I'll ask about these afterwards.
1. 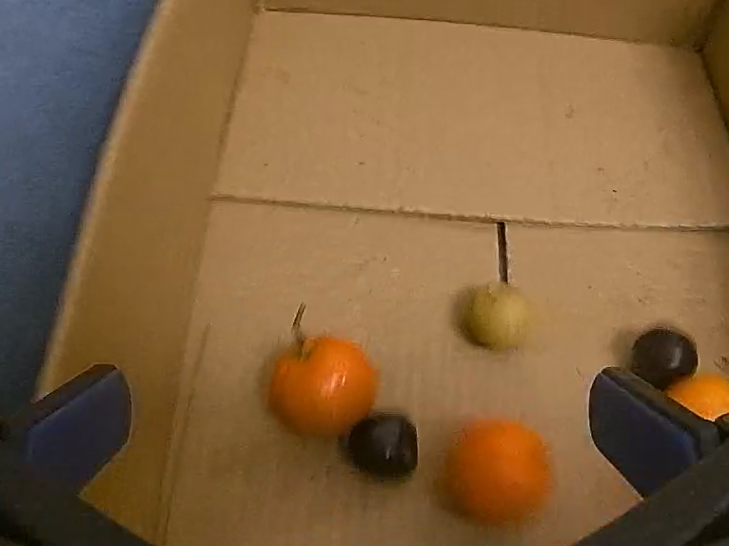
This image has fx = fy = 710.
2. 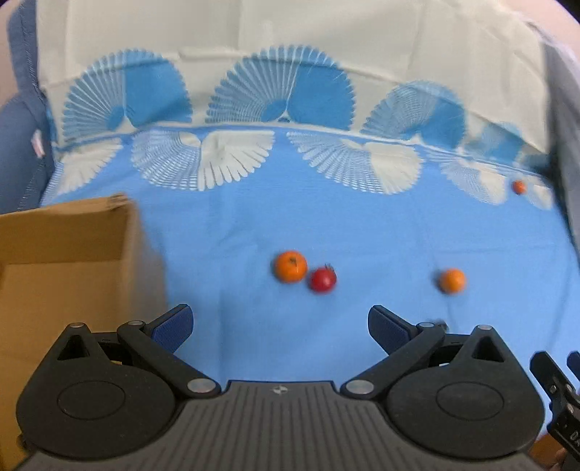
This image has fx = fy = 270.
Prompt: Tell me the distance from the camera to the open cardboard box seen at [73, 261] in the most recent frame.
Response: ~0.261 m

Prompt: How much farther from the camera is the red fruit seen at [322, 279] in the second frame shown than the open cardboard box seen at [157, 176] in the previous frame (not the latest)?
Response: 0.059 m

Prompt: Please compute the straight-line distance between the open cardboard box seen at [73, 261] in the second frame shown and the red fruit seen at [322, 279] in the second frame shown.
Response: ~0.311 m

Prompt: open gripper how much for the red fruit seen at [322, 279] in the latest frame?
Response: ~0.033 m

